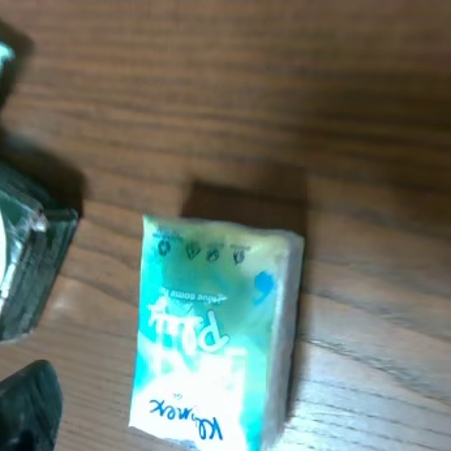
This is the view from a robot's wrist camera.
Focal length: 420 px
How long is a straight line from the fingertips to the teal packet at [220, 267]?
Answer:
4.3 centimetres
